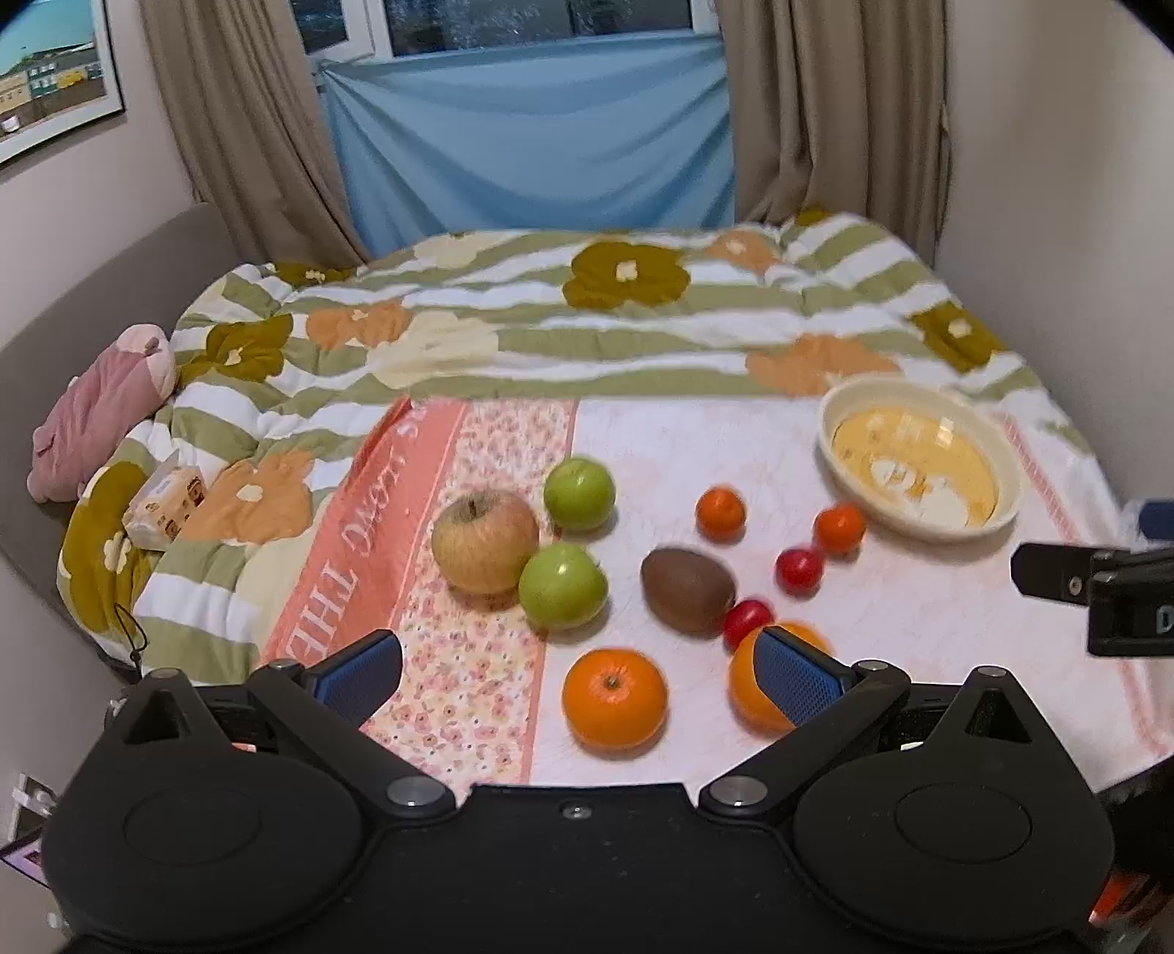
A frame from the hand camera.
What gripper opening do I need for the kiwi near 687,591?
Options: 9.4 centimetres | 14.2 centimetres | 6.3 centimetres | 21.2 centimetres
6.3 centimetres
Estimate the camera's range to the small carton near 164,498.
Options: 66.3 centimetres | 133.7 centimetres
66.3 centimetres
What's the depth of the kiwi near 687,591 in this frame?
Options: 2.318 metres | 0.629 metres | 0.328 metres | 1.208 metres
0.328 metres
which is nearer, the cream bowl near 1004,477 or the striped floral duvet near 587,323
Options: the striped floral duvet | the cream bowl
the cream bowl
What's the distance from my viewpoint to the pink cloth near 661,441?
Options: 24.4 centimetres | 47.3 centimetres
47.3 centimetres
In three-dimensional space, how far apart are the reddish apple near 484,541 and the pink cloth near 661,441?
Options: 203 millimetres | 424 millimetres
203 millimetres
